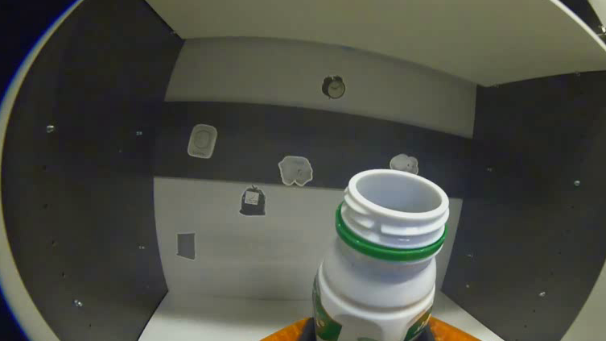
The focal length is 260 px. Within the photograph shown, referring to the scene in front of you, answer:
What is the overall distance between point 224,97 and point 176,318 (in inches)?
14.23

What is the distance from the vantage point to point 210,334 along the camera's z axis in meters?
0.269

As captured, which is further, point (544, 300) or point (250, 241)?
point (250, 241)

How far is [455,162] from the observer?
372 millimetres

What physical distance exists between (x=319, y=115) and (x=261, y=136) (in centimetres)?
8.5

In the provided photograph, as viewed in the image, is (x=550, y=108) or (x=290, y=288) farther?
(x=290, y=288)

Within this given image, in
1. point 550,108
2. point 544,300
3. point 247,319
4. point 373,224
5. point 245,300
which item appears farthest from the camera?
point 245,300

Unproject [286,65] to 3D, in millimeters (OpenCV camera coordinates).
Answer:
(-31, -166, 335)

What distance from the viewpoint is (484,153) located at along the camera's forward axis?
0.340 metres

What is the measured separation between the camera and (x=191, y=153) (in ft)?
1.128

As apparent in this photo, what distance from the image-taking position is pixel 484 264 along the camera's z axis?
0.985 ft

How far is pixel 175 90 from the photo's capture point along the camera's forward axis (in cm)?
32.8

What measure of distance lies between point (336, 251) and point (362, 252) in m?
0.014

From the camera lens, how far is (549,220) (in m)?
0.199

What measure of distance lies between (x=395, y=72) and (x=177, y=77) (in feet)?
1.055

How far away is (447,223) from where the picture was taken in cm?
39.2

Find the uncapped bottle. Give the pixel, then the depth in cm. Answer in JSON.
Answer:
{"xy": [380, 278], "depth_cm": 7.2}

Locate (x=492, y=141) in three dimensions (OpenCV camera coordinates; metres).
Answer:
(0.292, -0.063, 0.323)
